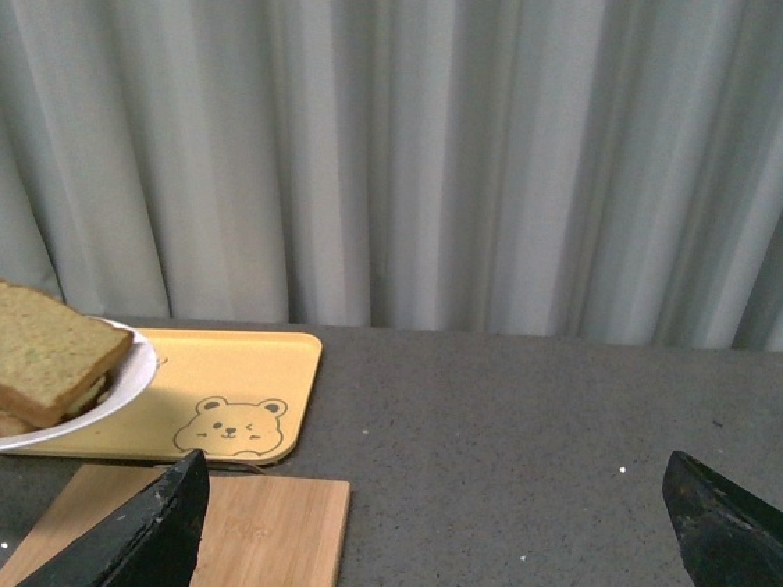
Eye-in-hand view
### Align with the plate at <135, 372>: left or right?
Left.

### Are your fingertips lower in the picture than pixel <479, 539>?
No.

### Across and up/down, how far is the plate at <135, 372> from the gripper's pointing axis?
20.2 cm left, 17.1 cm down.

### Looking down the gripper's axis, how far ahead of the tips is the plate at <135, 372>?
29.0 cm.

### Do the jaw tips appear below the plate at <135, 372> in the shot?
Yes.

